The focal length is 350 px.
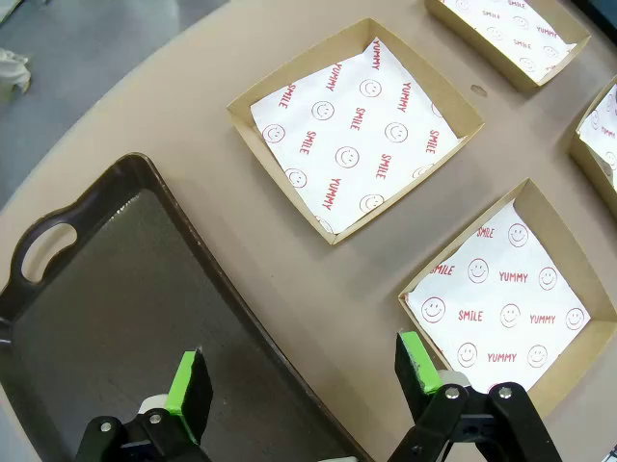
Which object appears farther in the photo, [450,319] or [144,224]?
[144,224]

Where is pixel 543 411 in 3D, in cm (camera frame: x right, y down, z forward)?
(18.6, 13.9, 20.5)

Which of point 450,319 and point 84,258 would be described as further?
point 84,258

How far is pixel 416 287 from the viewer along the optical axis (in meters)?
0.236

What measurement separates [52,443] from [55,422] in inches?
1.03

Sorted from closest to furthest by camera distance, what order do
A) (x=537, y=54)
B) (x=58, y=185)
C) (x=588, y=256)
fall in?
1. (x=588, y=256)
2. (x=537, y=54)
3. (x=58, y=185)

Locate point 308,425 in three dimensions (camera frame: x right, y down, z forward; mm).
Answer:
(0, 136, 224)

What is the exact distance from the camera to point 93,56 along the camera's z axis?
2.996ft

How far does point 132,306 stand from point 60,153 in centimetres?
18.9

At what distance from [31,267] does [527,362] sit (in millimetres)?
453

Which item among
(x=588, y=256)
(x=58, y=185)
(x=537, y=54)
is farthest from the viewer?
(x=58, y=185)

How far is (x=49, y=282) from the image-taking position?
0.267m

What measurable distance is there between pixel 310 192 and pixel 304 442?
184mm

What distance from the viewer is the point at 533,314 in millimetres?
223

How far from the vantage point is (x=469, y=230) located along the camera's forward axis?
23.1 cm

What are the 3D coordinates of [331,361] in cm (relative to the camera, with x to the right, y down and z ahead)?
(1.6, 8.9, 23.5)

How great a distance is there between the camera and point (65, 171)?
28.8 cm

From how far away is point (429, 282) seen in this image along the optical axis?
23.6 centimetres

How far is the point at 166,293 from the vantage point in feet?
0.823

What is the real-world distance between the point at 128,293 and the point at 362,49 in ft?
0.925

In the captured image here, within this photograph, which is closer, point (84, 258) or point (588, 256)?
point (588, 256)

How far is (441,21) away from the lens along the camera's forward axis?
10.65 inches

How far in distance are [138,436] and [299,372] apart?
0.164m
